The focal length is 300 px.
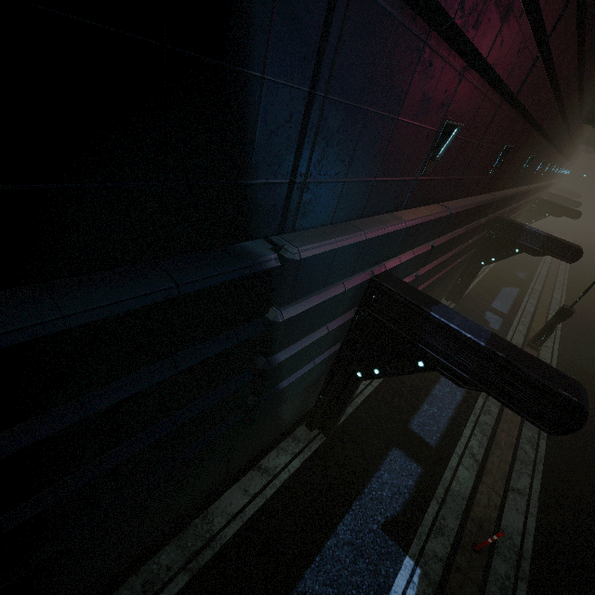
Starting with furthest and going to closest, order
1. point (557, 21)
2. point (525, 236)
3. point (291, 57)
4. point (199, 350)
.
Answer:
point (525, 236), point (557, 21), point (199, 350), point (291, 57)

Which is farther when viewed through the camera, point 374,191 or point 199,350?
point 374,191

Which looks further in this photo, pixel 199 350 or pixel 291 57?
pixel 199 350

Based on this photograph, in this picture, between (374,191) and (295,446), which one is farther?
(295,446)

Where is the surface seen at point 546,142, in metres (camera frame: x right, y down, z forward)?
(11.89, -7.40, 14.23)

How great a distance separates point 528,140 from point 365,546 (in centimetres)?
1368

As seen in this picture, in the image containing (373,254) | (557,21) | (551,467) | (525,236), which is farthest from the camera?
(525,236)

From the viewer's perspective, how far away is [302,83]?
2.41 meters

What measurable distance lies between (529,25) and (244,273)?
6.03m

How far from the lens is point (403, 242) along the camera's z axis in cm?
585

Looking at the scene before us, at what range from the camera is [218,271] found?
2674 mm

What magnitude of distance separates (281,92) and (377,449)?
8607 mm

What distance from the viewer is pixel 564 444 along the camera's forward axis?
395 inches

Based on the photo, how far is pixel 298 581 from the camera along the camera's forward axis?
562 cm

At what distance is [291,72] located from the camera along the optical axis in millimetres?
2291

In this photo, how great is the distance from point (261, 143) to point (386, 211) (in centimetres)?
312

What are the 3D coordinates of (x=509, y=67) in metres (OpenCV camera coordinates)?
(3.49, -3.80, 4.91)

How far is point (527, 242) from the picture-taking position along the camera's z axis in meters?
13.5

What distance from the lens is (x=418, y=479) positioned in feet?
25.6

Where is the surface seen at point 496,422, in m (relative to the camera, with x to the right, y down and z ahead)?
(6.80, 4.27, 10.15)

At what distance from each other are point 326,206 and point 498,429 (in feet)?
34.2

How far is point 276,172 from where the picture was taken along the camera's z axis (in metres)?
2.73

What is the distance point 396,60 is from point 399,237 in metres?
2.91
